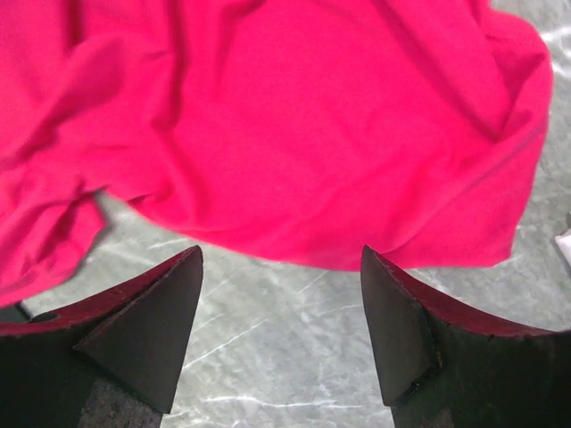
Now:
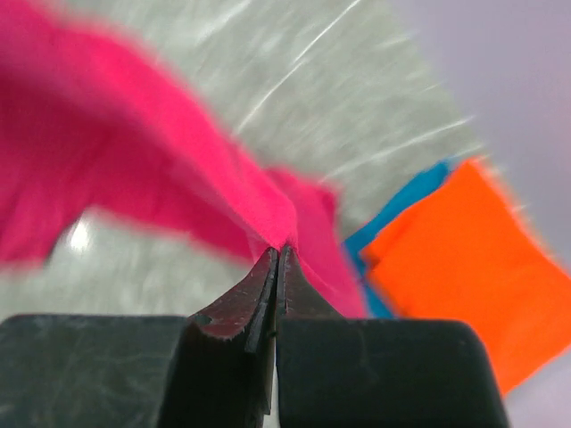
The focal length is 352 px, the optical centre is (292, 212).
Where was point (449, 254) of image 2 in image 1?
out of view
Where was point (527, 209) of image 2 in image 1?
out of view
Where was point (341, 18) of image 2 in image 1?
out of view
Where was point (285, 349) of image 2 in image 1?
on the gripper
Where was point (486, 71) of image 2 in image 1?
out of view
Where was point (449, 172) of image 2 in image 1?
out of view
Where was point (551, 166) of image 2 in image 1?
out of view
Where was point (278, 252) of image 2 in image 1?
on the gripper
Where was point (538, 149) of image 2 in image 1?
out of view
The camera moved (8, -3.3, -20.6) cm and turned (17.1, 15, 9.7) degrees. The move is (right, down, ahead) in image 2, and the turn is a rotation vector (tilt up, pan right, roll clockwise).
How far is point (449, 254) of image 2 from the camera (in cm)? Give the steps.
In image 1: out of view, so can't triangulate
Depth ≈ 42.3 cm
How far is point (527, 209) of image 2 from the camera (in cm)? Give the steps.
In image 1: out of view, so can't triangulate
Depth ≈ 54.7 cm
